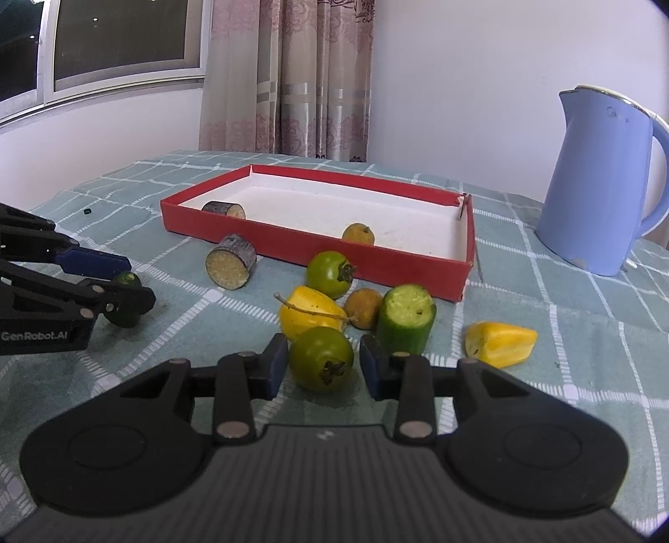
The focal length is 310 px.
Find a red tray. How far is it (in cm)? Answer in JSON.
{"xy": [279, 251], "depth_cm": 26.6}
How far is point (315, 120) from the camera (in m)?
0.96
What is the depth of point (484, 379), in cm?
7.7
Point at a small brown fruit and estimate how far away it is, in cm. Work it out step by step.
Position in the image: (364, 307)
Edges: (356, 328), (367, 287)
Apparent size = sqrt((367 - 356)^2 + (328 - 287)^2) = 42 px
Physical size ≈ 2.8 cm
Depth = focal length * physical size / apparent size = 310 * 2.8 / 42 = 20.7 cm
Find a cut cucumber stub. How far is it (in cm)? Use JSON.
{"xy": [406, 320], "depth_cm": 16.7}
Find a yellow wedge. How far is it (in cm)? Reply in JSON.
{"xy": [500, 345], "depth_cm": 16.0}
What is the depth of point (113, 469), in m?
0.04
